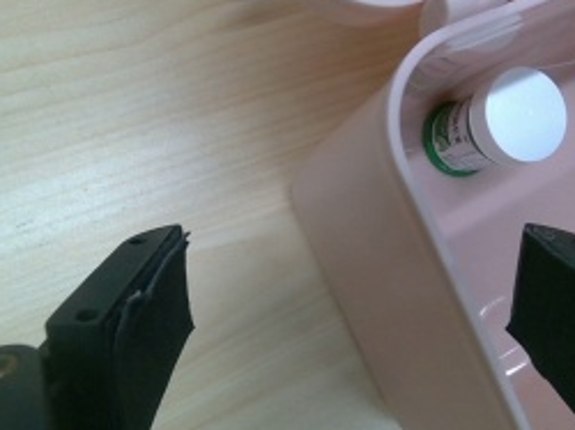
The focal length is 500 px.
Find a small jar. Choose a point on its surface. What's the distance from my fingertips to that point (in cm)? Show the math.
Where the fingertips would meet: pixel (344, 258), depth: about 11.4 cm
Small jar: pixel (500, 127), depth: about 20.1 cm
Forward = object depth - fingertip depth = 20.1 - 11.4 = 8.7 cm
Right of the fingertips: about 7.1 cm
Down from the fingertips: about -4.7 cm
Straight-line distance = sqrt(forward^2 + right^2 + down^2) = sqrt(8.7^2 + 7.1^2 + (-4.7)^2) = 12.2 cm
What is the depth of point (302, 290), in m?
0.24
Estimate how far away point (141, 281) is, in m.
0.08
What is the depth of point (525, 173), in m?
0.27
